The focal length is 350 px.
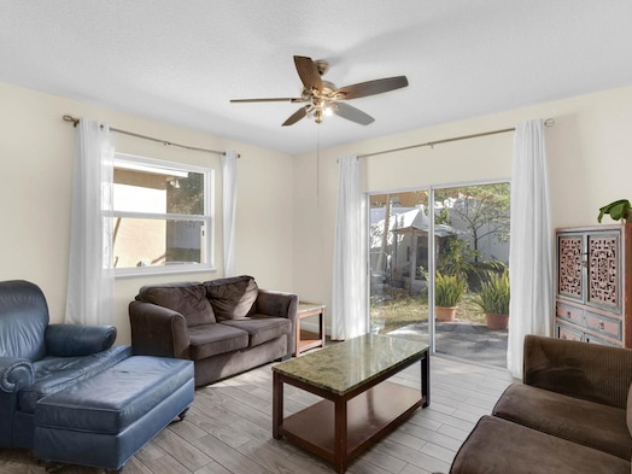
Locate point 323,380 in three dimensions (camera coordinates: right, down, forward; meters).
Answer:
(0.05, 0.88, 2.14)

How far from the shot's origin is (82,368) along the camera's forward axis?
231 centimetres

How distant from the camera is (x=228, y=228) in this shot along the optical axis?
429 cm

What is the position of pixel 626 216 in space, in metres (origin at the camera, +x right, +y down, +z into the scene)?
(2.23, -0.15, 2.53)

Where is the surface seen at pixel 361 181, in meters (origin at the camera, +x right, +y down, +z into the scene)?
(0.60, -0.74, 4.59)

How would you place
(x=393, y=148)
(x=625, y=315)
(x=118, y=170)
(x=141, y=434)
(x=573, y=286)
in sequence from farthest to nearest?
(x=393, y=148)
(x=118, y=170)
(x=573, y=286)
(x=625, y=315)
(x=141, y=434)

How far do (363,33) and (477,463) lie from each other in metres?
2.33

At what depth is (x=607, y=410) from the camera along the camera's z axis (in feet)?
5.87

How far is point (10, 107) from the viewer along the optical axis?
2829mm

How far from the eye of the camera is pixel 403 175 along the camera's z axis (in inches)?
167

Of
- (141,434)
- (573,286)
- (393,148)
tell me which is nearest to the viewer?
(141,434)

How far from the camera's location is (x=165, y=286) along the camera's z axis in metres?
3.52

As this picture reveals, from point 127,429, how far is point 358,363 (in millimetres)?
1461

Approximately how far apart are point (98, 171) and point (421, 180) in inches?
135

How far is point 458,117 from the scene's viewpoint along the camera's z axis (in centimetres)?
371

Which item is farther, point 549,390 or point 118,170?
point 118,170

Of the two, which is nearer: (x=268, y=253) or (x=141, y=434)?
(x=141, y=434)

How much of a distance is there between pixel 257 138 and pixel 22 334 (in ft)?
10.1

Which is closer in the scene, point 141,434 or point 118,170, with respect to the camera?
point 141,434

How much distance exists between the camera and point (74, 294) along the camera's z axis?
10.2 ft

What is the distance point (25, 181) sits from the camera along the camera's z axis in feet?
9.58

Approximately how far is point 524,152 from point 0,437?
4509 millimetres

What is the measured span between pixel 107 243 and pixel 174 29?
212 centimetres
